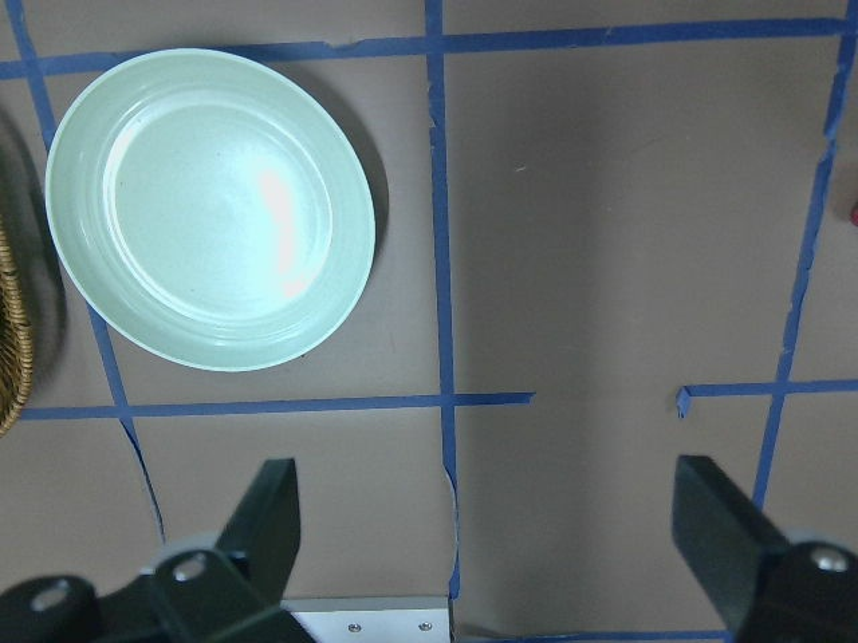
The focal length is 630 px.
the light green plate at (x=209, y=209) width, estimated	0.195 metres
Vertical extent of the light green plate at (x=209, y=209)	0.023 metres
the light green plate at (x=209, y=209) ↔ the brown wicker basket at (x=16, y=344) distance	0.155 metres
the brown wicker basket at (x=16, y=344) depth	0.403 metres
